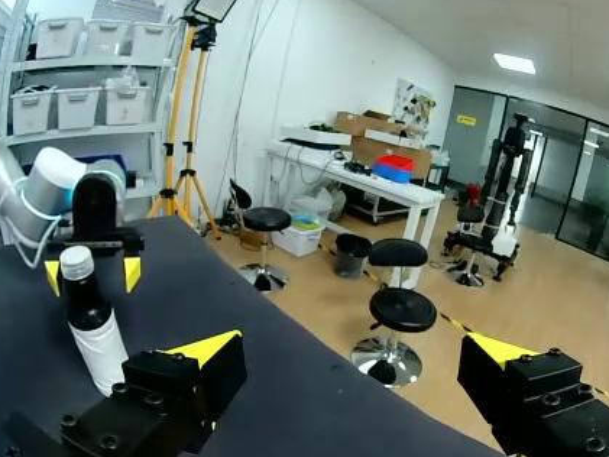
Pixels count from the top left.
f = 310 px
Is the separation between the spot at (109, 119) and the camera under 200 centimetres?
Yes.
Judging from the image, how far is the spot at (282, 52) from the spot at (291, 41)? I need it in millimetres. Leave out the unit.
163
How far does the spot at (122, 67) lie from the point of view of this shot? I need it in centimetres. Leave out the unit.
155.9
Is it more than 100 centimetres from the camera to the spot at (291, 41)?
Yes.
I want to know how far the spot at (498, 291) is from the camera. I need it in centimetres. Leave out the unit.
226.2
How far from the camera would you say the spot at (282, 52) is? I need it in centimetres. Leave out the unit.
259.6
